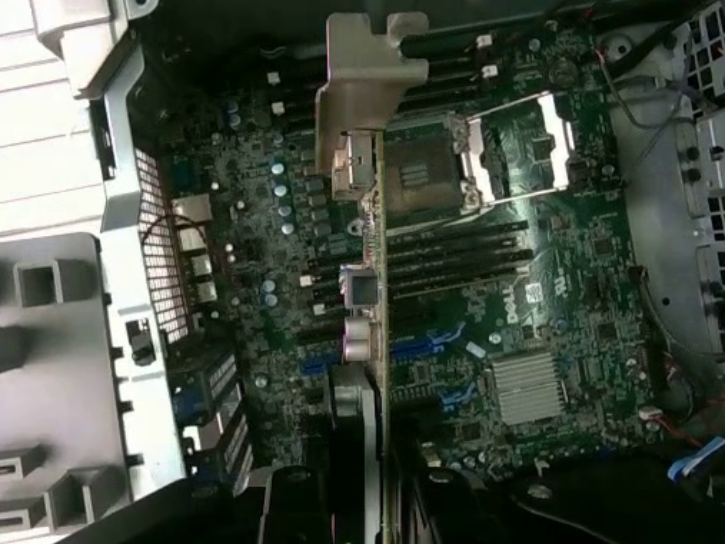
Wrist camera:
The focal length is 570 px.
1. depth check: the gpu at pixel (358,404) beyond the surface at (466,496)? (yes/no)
Yes.
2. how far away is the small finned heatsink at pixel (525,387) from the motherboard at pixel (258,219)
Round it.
Roughly 9 inches in a straight line.
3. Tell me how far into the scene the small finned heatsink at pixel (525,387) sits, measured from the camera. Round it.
The depth is 16 inches.
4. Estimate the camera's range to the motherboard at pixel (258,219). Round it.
The camera is 15 inches from the motherboard at pixel (258,219).
